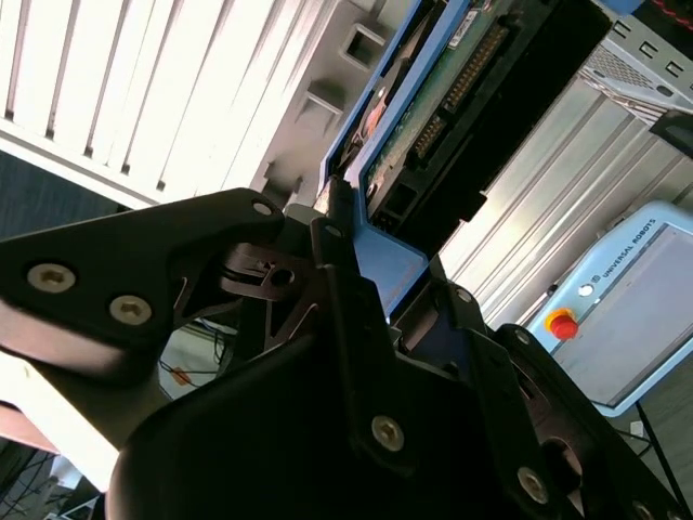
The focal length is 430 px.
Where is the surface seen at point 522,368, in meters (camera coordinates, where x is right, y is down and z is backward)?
(0.047, 0.029, -0.112)

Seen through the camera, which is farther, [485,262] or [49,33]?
[485,262]

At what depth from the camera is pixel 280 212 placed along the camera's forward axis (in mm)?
112

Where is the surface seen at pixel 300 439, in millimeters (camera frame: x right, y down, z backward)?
(-7, 28, -65)

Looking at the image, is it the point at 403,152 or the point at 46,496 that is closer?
the point at 403,152

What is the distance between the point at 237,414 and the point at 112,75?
455 mm

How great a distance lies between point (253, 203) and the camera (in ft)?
0.36

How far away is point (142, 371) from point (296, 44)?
39.6 cm

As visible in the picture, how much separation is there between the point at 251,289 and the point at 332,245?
0.076 ft

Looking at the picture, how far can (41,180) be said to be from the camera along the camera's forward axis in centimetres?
133.7

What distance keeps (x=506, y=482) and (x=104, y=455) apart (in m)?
0.06

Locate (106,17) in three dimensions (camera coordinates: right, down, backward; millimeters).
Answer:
(-218, -219, -387)

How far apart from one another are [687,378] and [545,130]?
189.6 cm

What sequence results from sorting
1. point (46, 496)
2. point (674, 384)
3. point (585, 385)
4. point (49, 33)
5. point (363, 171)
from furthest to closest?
point (46, 496) → point (674, 384) → point (585, 385) → point (49, 33) → point (363, 171)

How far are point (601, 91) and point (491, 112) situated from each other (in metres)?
0.39

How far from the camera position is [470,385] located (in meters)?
0.09

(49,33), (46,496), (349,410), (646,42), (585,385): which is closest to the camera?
(349,410)

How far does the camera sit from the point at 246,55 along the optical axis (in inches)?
15.93

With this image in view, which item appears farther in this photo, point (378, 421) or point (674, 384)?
point (674, 384)

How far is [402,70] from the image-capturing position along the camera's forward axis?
17.9cm

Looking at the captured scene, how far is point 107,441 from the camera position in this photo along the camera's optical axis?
62mm

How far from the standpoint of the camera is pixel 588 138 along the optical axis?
445 mm

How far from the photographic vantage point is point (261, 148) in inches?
17.78
